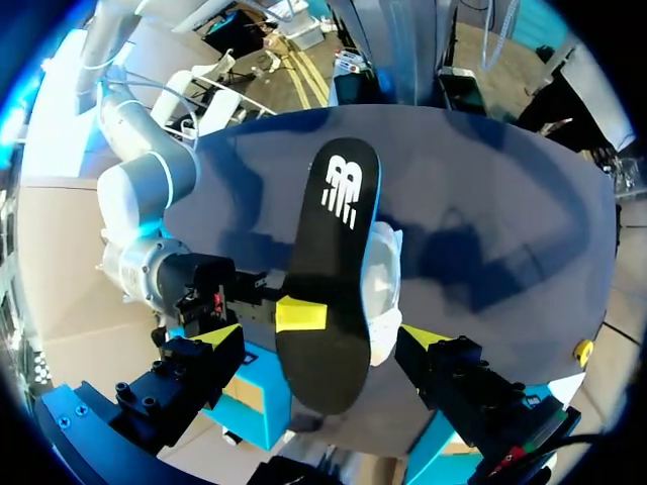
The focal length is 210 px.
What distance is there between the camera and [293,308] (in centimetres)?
14.0

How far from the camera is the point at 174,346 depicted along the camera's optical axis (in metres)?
0.067

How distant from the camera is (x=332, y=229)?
0.494 ft

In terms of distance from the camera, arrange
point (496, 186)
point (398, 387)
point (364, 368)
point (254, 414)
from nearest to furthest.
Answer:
point (364, 368) < point (496, 186) < point (398, 387) < point (254, 414)

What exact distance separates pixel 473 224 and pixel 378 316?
277 millimetres

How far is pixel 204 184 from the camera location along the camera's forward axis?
0.603 metres

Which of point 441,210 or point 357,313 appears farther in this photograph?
point 441,210

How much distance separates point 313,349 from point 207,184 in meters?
0.636

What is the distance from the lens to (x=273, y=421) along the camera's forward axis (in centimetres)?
40.9

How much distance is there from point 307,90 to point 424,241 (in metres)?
1.499

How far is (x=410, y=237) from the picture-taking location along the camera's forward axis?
15.58 inches

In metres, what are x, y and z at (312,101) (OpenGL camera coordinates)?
(-0.061, 1.042, -1.267)

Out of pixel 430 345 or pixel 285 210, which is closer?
pixel 430 345

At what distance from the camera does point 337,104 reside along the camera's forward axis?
33.62 inches

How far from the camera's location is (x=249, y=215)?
1.751 ft

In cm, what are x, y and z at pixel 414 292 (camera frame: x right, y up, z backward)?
(18.8, -9.0, -39.5)

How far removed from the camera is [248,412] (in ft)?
1.769

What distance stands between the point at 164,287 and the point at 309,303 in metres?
0.152

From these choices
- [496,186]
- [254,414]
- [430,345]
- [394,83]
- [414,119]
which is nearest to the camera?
[430,345]

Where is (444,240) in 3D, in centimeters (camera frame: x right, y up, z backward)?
(24.1, 1.3, -37.1)

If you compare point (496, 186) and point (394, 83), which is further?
point (394, 83)

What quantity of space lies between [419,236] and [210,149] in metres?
0.675

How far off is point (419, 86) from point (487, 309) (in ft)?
2.547
